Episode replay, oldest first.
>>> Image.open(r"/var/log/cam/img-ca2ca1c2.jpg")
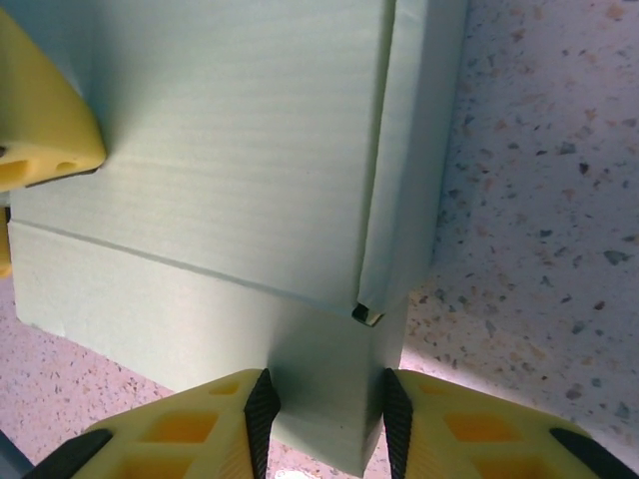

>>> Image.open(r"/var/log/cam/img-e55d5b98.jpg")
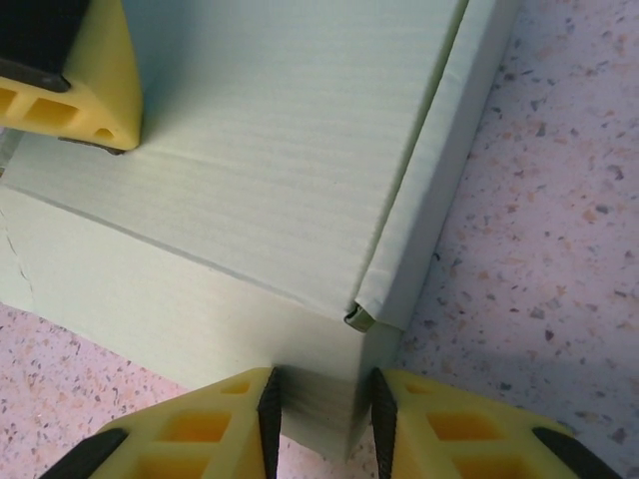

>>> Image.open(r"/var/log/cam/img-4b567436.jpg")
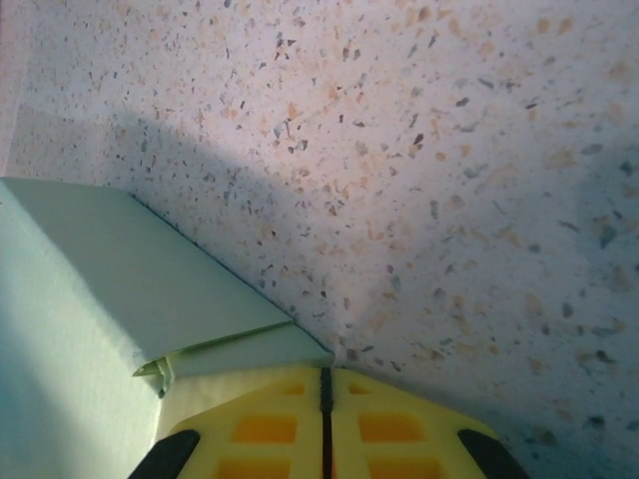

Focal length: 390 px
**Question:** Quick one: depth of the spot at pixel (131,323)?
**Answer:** Around 8.3 centimeters.

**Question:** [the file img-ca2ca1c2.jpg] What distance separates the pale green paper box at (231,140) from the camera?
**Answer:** Around 9.1 centimeters.

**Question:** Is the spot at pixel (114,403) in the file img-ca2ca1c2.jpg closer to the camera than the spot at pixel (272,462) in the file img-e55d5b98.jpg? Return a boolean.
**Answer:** False

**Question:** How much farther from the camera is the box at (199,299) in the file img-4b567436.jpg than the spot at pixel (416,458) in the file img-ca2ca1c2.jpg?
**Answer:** 3.5 centimeters.

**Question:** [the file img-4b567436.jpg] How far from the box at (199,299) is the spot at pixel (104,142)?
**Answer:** Around 11.2 centimeters.

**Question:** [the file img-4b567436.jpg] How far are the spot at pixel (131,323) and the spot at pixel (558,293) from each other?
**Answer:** Around 8.3 centimeters.

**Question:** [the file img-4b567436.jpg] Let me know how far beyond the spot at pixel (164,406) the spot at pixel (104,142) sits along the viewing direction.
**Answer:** Around 9.6 centimeters.

